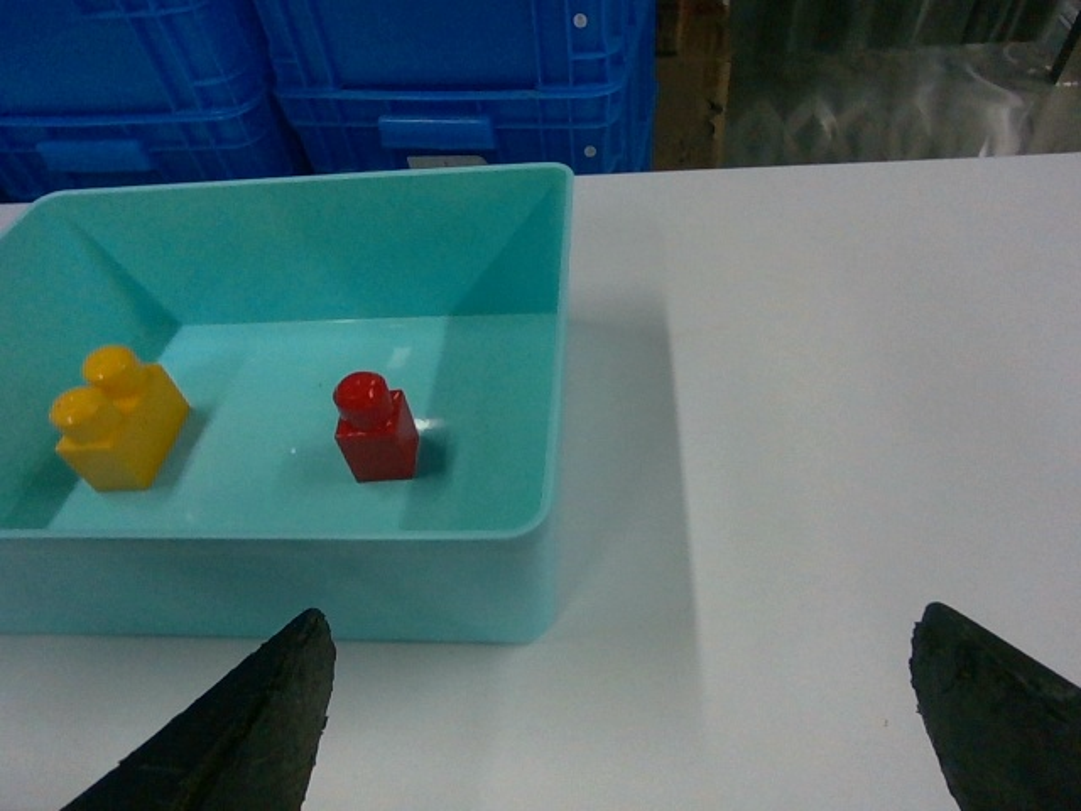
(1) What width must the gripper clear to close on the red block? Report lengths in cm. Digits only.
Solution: 3.8
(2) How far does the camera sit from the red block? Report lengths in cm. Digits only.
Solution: 32.9
